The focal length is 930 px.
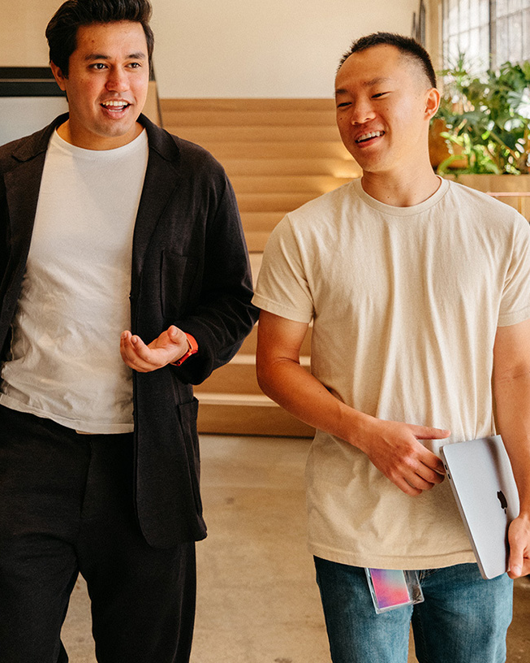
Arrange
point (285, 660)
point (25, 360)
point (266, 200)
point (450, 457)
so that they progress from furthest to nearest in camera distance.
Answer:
point (266, 200) → point (285, 660) → point (25, 360) → point (450, 457)

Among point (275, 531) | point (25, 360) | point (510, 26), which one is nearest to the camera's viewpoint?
point (25, 360)

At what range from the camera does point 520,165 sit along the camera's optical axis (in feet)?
29.7

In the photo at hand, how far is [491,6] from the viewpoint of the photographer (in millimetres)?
11648

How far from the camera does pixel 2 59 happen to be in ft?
24.4

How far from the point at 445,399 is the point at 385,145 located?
402 millimetres

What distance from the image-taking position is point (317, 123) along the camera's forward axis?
11.2 meters

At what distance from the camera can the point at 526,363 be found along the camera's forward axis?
151 cm

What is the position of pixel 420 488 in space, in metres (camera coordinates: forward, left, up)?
(1.36, -0.22, -0.23)

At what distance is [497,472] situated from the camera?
1.43 metres

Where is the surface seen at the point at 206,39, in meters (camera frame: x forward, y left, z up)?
(12.93, 0.82, 4.12)

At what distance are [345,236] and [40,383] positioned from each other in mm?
577

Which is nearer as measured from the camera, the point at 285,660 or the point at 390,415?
the point at 390,415

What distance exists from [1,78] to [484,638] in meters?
6.97

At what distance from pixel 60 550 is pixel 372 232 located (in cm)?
76

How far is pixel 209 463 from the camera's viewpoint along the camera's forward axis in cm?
481

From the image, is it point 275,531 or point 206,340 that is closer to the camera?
point 206,340

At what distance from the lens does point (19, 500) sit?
1.56 metres

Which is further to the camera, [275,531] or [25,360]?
[275,531]

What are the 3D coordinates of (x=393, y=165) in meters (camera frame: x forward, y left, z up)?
(1.44, -0.20, 0.26)

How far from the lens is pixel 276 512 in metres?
4.07

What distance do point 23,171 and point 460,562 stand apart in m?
0.99

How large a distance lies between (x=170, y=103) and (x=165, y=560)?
10462 mm
